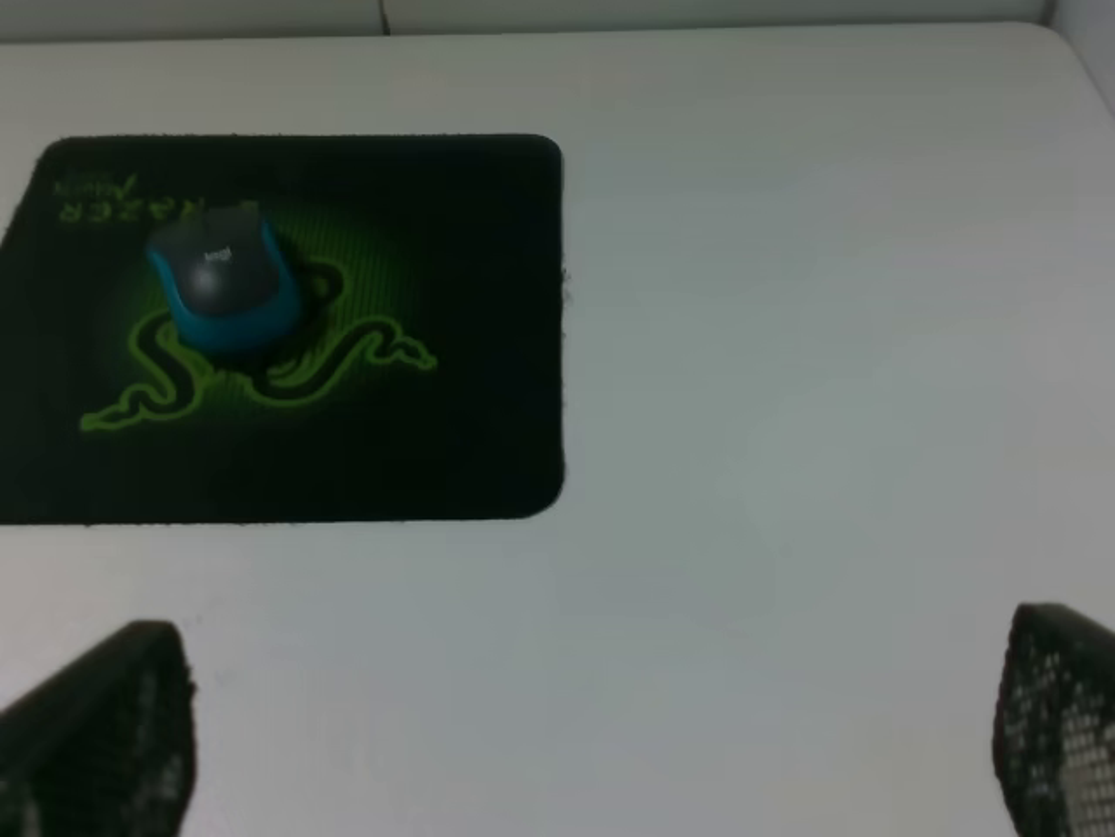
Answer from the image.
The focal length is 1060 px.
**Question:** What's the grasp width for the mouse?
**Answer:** 5.3 cm

